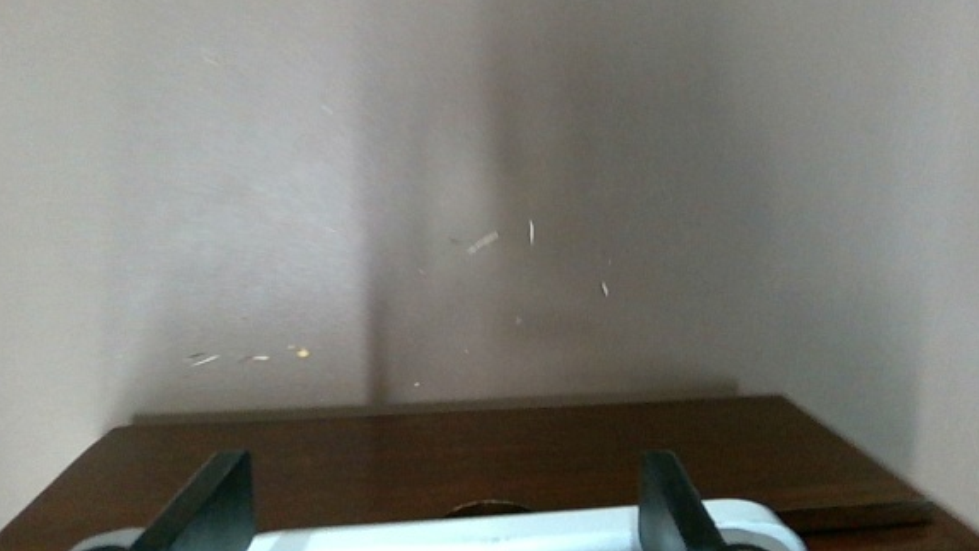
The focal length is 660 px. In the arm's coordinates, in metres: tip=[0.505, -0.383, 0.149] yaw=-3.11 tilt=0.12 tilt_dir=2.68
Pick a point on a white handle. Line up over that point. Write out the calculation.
White handle: pixel (466, 541)
Where the gripper would land: (432, 301)
Gap right in the image ≈ 0.005 m
Gap up in the image ≈ -0.034 m
Image right, in the arm's axes = (cos(yaw), sin(yaw)) = (cos(-3.11), sin(-3.11)) = (-1.000, -0.032)
Image up, in the arm's axes = (-sin(yaw), cos(yaw)) = (0.032, -1.000)
Move = gap right × image right + gap up × image up = 0.005 × (-1.000, -0.032) + (-0.034) × (0.032, -1.000) = (-0.006, 0.034) m
New position = tip + move = (0.505, -0.383) + (-0.006, 0.034) = (0.499, -0.349) m
Length of the move = √((-0.006)² + 0.034²) = 0.035 m
Already lined up (within 0.02 m)? 0.035 ≥ 0.02, so no
